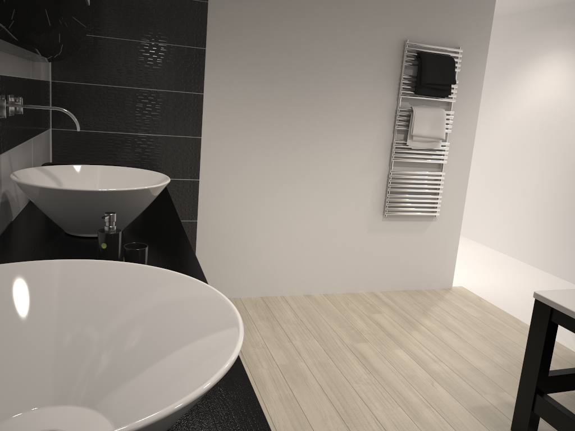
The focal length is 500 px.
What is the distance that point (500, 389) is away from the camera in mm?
2629

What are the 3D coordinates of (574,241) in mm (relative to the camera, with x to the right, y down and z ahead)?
(2609, 381, 4530)

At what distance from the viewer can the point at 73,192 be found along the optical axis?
5.32 feet

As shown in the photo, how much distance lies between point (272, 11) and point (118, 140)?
1277mm

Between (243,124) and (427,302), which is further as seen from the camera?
(427,302)

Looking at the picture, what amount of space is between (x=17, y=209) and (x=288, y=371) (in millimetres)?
1536

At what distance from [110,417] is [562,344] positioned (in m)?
3.28

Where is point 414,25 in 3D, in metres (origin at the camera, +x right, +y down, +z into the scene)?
(0.90, -1.24, 3.54)

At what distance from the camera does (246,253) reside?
11.5 feet

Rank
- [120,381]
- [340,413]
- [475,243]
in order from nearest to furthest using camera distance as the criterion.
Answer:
[120,381]
[340,413]
[475,243]

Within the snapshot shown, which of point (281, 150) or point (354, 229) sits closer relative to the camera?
point (281, 150)

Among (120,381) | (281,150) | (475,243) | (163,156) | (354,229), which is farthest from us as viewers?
(475,243)

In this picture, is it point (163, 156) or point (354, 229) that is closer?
point (163, 156)

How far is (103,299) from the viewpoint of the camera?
0.92m

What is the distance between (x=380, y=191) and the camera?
12.3ft

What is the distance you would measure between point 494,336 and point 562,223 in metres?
1.96

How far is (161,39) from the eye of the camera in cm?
305

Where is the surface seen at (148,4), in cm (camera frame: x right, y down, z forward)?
(-83, -117, 299)

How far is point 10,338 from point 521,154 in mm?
5231

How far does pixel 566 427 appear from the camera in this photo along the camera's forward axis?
2.02m

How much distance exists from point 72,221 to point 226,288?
189cm

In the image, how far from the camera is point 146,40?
3022 millimetres

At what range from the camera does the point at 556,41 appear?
4755 millimetres
